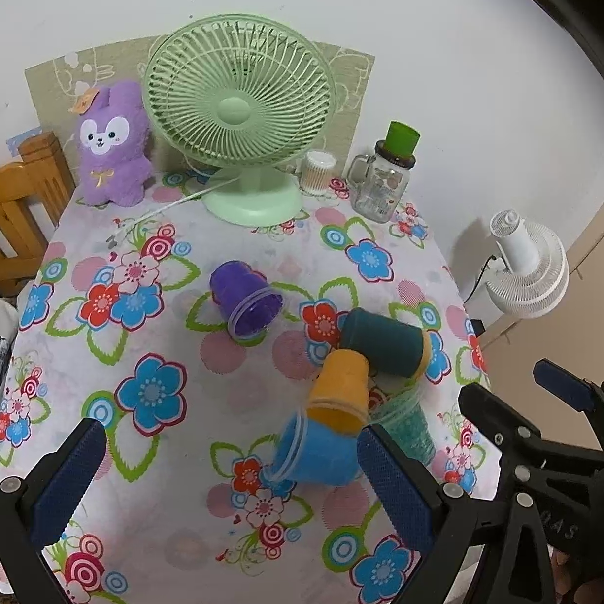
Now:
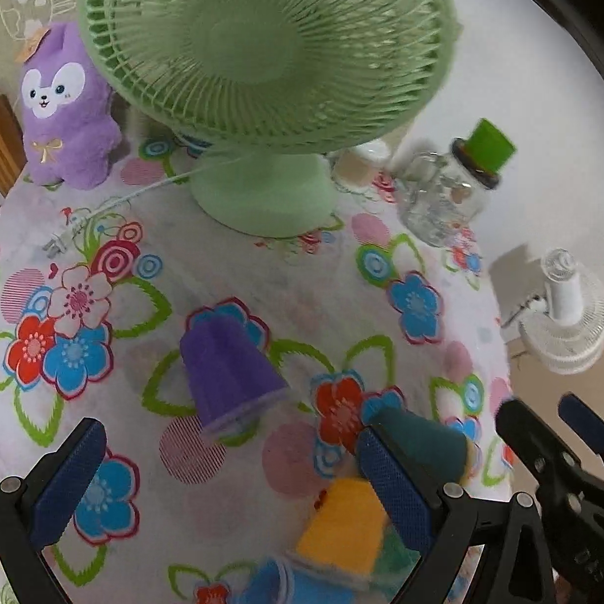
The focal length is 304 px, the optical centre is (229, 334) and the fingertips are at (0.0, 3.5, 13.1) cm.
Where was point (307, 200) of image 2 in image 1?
[283, 202]
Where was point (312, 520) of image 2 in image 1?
[313, 386]
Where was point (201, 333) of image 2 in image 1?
[224, 275]
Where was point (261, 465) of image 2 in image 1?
[272, 358]
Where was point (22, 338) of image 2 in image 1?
[92, 298]
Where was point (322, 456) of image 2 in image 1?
[314, 351]
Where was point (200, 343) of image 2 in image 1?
[224, 281]
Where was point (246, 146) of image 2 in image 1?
[239, 165]
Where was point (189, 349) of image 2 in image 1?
[217, 286]
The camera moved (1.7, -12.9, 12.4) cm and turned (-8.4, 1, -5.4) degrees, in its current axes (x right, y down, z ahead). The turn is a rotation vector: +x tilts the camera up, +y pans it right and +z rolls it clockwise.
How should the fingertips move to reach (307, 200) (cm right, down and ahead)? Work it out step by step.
In image 1: (283, 202)
Lens distortion: too large to triangulate
Depth ~ 30.7 cm
Right of the camera ~ 8.6 cm
Down from the camera ~ -14.9 cm
Offset = (right, down, depth) - fingertips = (8.6, -14.9, 30.7) - (0.0, 3.5, 13.1) = (8.6, -18.4, 17.6) cm
Would closing now pinch that exact spot? no
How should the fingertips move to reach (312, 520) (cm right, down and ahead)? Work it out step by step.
In image 1: (313, 386)
Lens distortion: too large to triangulate
Depth ~ 20.2 cm
Right of the camera ~ 6.6 cm
Down from the camera ~ 14.8 cm
Offset = (right, down, depth) - fingertips = (6.6, 14.8, 20.2) - (0.0, 3.5, 13.1) = (6.6, 11.3, 7.1) cm
Would closing now pinch that exact spot? no
